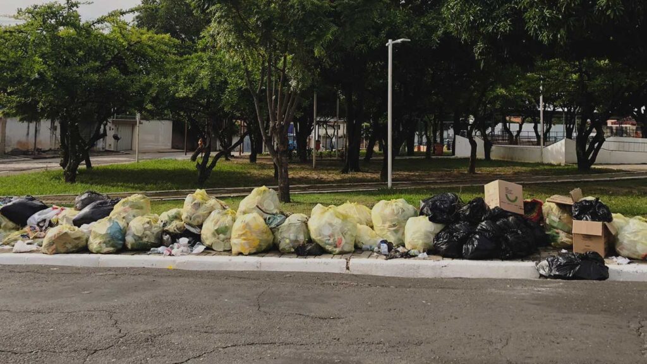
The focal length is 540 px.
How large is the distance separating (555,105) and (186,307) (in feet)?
110

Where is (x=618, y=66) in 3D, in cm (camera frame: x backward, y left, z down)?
(-1817, -989, -389)

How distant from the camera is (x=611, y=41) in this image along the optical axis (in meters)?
11.5

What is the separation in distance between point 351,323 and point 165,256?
3.19m

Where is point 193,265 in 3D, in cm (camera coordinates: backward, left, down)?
(-632, 152, 97)

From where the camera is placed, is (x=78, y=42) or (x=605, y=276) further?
(x=78, y=42)

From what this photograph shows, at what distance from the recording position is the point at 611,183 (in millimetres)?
15297

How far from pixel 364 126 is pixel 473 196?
35.1 m

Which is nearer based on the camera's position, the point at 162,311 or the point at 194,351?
the point at 194,351

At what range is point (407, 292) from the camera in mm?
5227

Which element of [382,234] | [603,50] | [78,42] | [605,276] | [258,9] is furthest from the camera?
[78,42]

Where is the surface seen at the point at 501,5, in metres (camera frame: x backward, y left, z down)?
(-9.98, -3.29, -3.26)

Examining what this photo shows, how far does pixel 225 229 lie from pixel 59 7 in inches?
454

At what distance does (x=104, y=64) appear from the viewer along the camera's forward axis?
53.5 ft

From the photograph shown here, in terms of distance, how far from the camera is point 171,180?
16641 mm

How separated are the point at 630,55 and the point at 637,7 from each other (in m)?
3.62

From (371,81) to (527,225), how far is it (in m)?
12.7

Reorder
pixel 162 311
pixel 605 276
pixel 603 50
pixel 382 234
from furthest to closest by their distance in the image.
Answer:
pixel 603 50 > pixel 382 234 > pixel 605 276 > pixel 162 311

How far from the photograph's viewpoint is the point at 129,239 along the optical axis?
6898mm

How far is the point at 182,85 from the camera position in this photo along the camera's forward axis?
49.4 ft

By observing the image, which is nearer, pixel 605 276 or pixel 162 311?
pixel 162 311

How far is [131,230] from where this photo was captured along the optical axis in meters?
6.95

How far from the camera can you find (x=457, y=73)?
17844 mm
